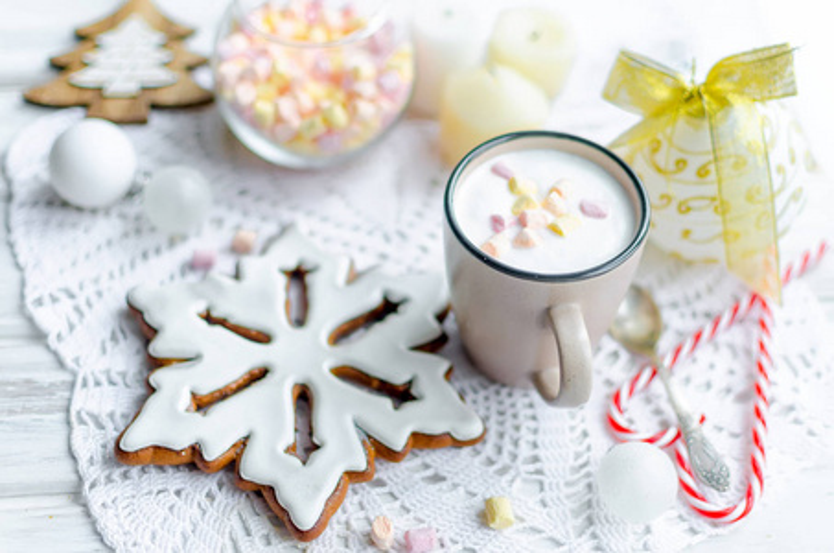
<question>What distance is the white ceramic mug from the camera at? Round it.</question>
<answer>About 0.52 m.</answer>
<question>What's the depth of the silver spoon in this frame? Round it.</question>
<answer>About 0.59 m.</answer>
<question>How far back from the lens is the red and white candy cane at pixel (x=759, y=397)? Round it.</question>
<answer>About 0.57 m.</answer>
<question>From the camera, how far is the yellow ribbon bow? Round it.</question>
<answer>About 0.58 m.</answer>
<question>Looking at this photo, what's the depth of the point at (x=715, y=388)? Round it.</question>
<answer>About 0.58 m.</answer>
